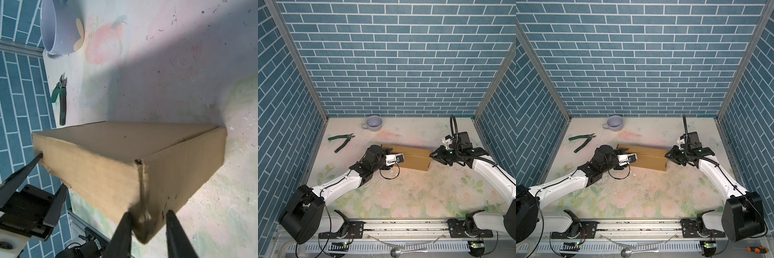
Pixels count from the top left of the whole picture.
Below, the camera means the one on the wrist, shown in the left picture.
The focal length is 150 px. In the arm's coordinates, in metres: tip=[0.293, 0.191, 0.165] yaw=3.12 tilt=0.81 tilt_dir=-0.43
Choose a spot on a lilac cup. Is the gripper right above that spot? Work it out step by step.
Lilac cup: pixel (60, 26)
Spot straight below the gripper: (203, 173)
Error right in the picture: about -0.345 m
Error up in the picture: about 0.240 m
Picture right, in the arm's axes = (cos(yaw), sin(yaw)) = (cos(3.12), sin(3.12)) = (-1.000, 0.022)
Picture up, in the arm's axes = (-sin(yaw), cos(yaw)) = (-0.022, -1.000)
Move = error right * picture right + error up * picture up = -0.345 * (-1.000, 0.022) + 0.240 * (-0.022, -1.000) = (0.340, -0.248) m
Target = tip + move = (0.293, 0.191) + (0.340, -0.248) = (0.633, -0.057) m
Distance to move = sqrt(0.340^2 + (-0.248)^2) = 0.421 m
Lined up (within 0.02 m)? 0.421 >= 0.02, so no
